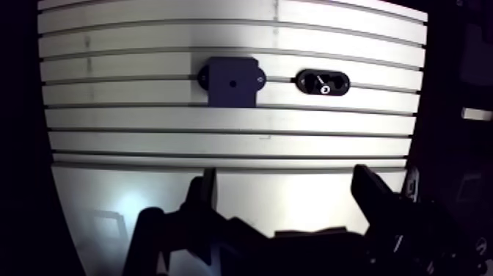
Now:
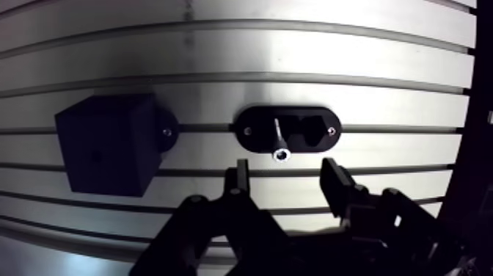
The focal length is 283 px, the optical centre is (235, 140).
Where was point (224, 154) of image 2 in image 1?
[288, 95]
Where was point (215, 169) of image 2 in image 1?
[283, 103]
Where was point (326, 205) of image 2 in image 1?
[342, 131]
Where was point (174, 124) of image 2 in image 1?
[264, 75]
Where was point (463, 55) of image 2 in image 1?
[419, 48]
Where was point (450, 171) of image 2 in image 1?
[414, 117]
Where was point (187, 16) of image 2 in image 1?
[275, 18]
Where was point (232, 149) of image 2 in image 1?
[292, 92]
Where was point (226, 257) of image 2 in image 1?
[280, 167]
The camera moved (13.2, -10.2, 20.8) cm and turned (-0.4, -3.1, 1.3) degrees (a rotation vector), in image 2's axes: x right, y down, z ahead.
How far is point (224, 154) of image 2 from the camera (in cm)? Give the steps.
In image 1: (288, 95)
Lens distortion: small
With the camera's turn undone = (288, 95) rotated by (0.4, 3.1, -1.3) degrees = (303, 91)
Parallax in x = 303 - 224 = 79 px
Pixels from centre = 303 - 235 = 68 px
Depth = (focal length * move right - pixels from centre * move ahead) / parallax = (283 * 13.2 - 68 * 20.8) / 79 = (3735.6 - 1414.4) / 79 = 2321.2 / 79 = 29.4 cm
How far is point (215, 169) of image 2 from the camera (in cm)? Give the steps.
In image 1: (283, 103)
Lens distortion: small
With the camera's turn undone = (283, 103) rotated by (0.4, 3.1, -1.3) degrees = (298, 99)
Parallax in x = 298 - 215 = 83 px
Pixels from centre = 298 - 235 = 63 px
Depth = (focal length * move right - pixels from centre * move ahead) / parallax = (283 * 13.2 - 63 * 20.8) / 83 = (3735.6 - 1310.4) / 83 = 2425.2 / 83 = 29.2 cm
